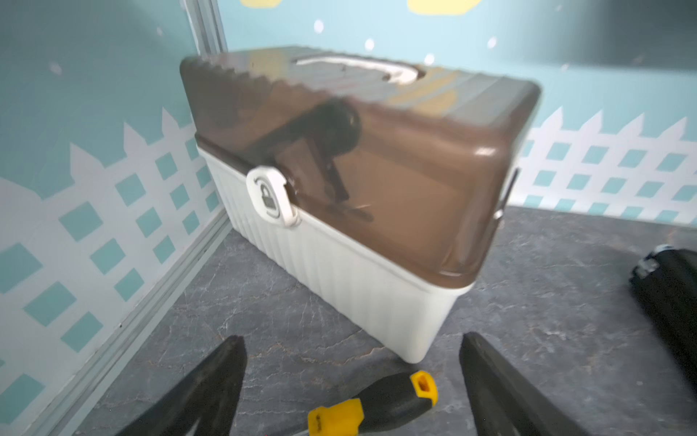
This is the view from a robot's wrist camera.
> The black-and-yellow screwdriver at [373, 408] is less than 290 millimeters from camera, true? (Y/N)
Y
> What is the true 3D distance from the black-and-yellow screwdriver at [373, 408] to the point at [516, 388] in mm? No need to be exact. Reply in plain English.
Best guess: 165 millimeters.
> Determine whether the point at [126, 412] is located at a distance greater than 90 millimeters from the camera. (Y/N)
Y
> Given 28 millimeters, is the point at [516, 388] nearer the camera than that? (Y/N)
N
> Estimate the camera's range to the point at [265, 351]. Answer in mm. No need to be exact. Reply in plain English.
245 millimeters or so.
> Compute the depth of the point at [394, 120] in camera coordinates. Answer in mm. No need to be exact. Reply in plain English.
Approximately 128 millimeters.
